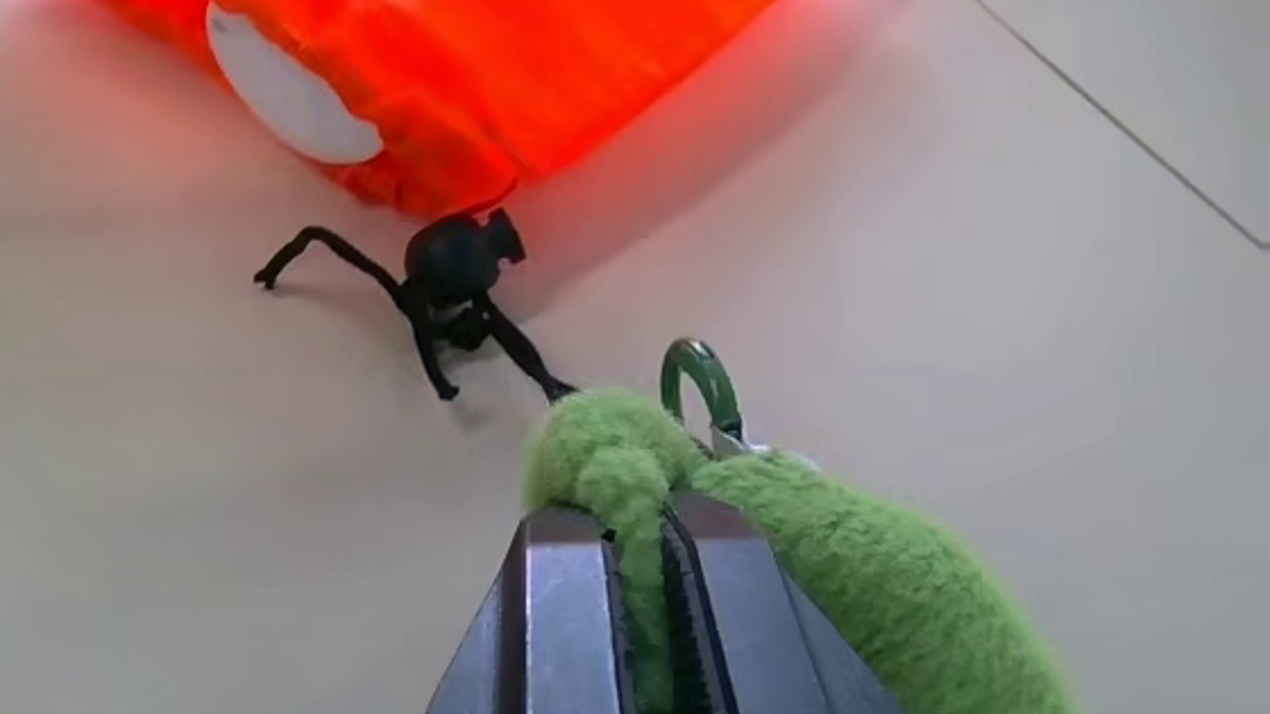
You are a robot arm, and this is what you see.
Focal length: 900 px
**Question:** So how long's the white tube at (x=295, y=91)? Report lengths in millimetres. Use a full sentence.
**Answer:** The longest side of the white tube at (x=295, y=91) is approximately 40 mm.

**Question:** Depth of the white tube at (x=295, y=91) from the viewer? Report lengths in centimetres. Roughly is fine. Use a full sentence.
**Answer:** The white tube at (x=295, y=91) appears at a camera distance of 17 cm.

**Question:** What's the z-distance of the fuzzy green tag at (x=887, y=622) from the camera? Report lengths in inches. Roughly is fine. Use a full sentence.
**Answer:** The range from the camera to the fuzzy green tag at (x=887, y=622) is 3 in.

